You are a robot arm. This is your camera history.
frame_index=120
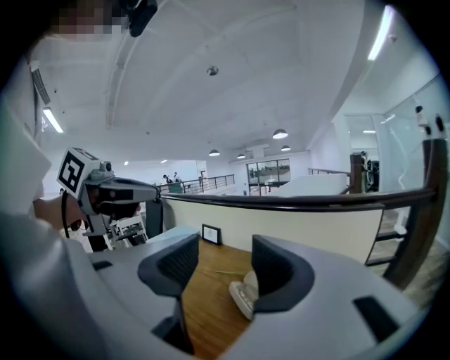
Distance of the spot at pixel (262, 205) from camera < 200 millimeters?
No

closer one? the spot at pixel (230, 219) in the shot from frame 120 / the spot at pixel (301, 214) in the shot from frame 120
The spot at pixel (301, 214) in the shot from frame 120

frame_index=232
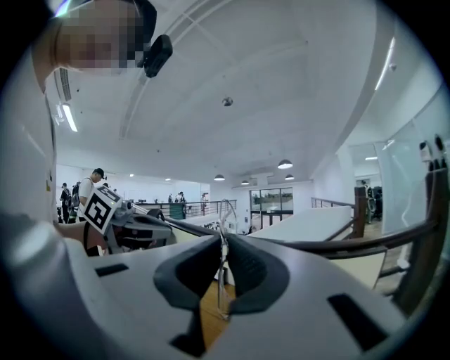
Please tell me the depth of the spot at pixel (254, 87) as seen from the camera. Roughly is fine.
1925 millimeters

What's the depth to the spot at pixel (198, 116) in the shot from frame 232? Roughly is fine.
2802 millimeters

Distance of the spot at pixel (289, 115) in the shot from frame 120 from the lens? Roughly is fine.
3636 millimeters

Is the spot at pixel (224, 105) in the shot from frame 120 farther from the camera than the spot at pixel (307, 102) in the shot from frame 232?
Yes

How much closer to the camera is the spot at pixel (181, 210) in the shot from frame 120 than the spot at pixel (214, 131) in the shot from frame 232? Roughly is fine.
2623 millimeters

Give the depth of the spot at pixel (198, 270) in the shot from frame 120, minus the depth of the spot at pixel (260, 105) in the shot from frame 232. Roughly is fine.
-2020 millimeters

